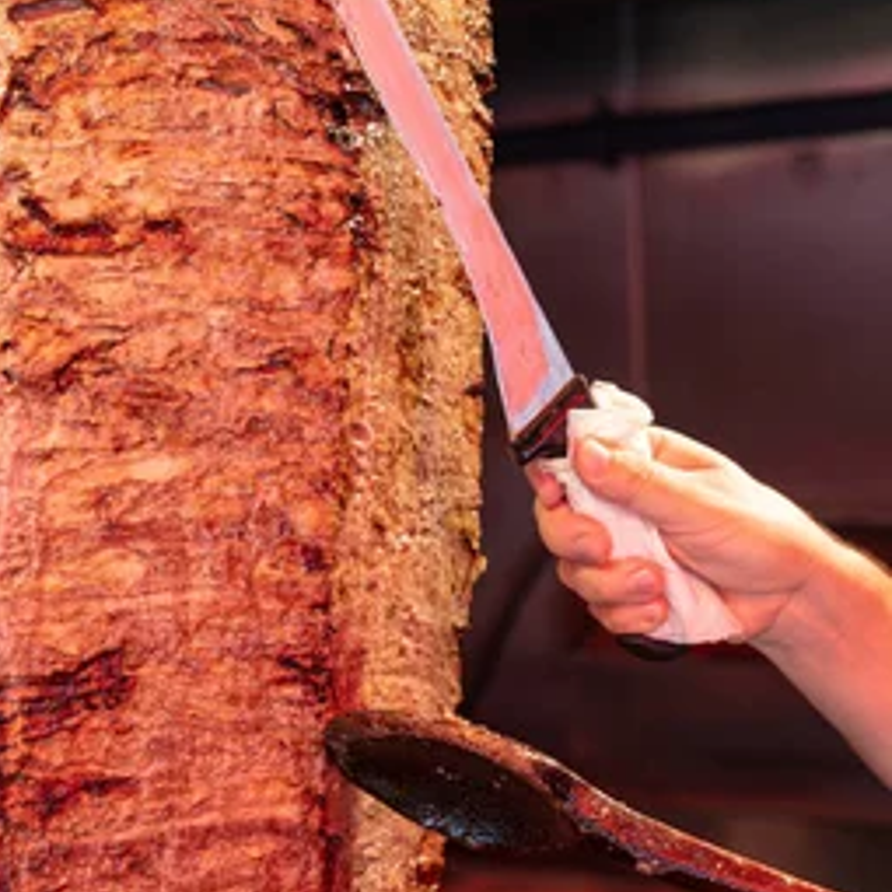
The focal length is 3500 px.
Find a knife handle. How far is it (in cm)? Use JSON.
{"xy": [554, 449], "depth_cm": 140.1}
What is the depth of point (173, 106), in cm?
138.0
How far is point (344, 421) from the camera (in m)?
1.425
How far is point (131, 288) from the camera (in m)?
1.373
